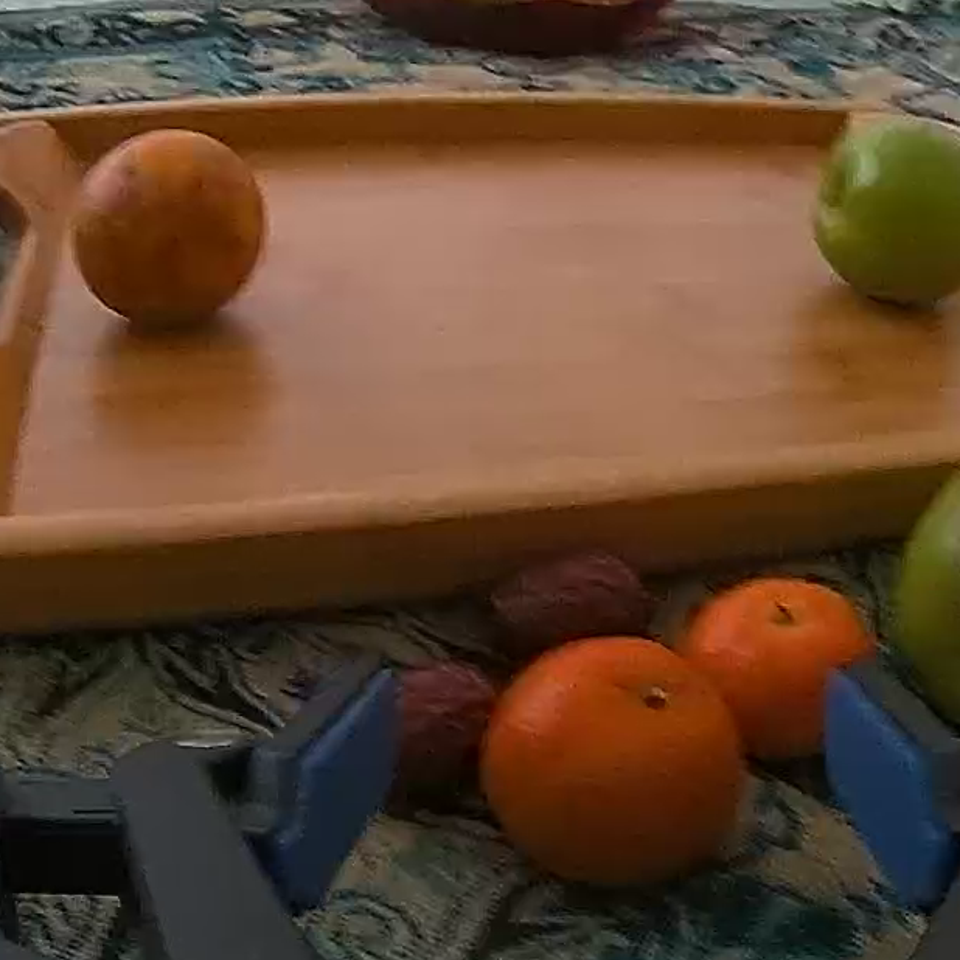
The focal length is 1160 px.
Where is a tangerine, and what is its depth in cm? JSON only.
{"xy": [614, 758], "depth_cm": 16.6}
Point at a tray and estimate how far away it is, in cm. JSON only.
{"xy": [474, 494], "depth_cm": 21.7}
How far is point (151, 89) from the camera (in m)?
0.467
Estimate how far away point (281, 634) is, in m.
0.214
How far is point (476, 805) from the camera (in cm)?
18.4
